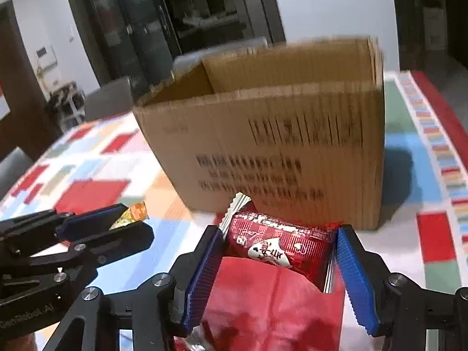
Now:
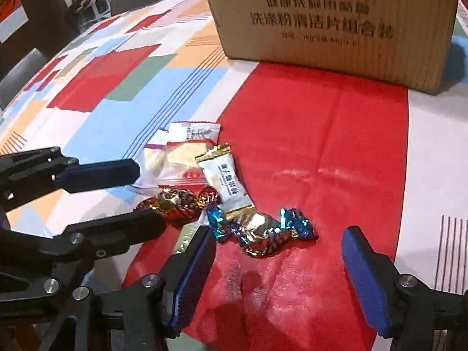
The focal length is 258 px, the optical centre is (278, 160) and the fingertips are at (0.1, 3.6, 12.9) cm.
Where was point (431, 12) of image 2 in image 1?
[355, 175]
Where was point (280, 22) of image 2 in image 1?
[225, 190]
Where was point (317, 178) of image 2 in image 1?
[269, 336]
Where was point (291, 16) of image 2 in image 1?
[232, 186]
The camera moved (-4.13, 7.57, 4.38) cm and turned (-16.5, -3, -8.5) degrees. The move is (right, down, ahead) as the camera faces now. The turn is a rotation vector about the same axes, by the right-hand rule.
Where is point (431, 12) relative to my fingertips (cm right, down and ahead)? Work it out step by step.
In image 1: (355, 175)
Lens distortion: too large to triangulate
Depth by eye: about 14.1 cm
Right of the camera: about 11.3 cm
Down from the camera: about -10.9 cm
Offset = (right, down, depth) - fingertips = (11.3, -10.9, 14.1) - (0.1, 3.6, 12.9) = (11.2, -14.5, 1.2) cm
Between the fingers? no
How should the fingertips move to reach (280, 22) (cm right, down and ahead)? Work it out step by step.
In image 1: (225, 190)
Lens distortion: too large to triangulate
Depth by eye: about 21.3 cm
Right of the camera: about 0.2 cm
Down from the camera: about -12.7 cm
Offset = (right, down, depth) - fingertips = (0.2, -12.7, 21.3) - (0.1, 3.6, 12.9) = (0.1, -16.3, 8.4) cm
Between the fingers? no
